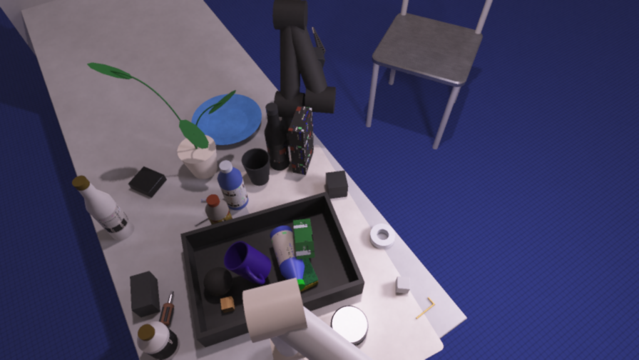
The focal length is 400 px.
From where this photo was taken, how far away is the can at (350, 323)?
Around 0.883 metres.
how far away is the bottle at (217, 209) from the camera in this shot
About 0.966 metres.
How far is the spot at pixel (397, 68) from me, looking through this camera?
1.809 metres, roughly.
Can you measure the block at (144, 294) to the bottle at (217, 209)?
Somewhere around 0.249 metres.
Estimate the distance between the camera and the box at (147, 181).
1.121 metres.
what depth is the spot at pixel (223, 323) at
It's 0.917 metres away.
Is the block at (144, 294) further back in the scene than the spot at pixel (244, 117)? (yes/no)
No
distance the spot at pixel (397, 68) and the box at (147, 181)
approx 1.202 metres
